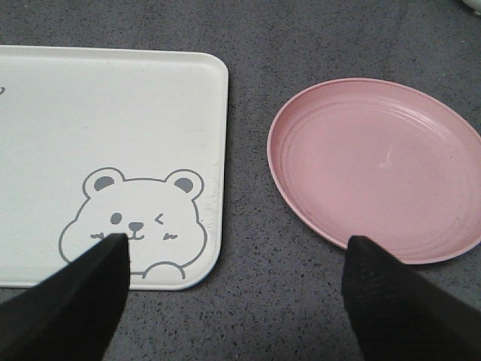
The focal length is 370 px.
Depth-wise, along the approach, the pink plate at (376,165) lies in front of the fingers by 0.223m.
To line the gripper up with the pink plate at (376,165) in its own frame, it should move 0.130m to the right and 0.051m down.
